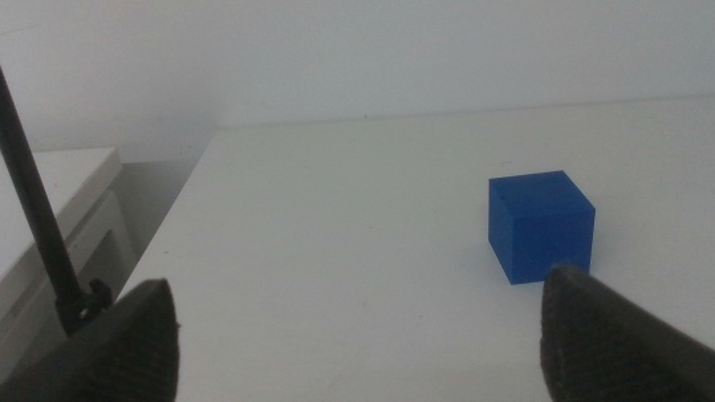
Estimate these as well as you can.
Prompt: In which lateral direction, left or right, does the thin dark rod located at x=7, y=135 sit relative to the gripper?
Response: left

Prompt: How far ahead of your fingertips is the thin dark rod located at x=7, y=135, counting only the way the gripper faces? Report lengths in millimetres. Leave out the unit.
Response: 308

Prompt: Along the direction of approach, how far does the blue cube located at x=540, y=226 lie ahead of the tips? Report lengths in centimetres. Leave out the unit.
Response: 22.5

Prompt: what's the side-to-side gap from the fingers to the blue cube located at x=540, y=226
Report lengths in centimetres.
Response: 11.5 right

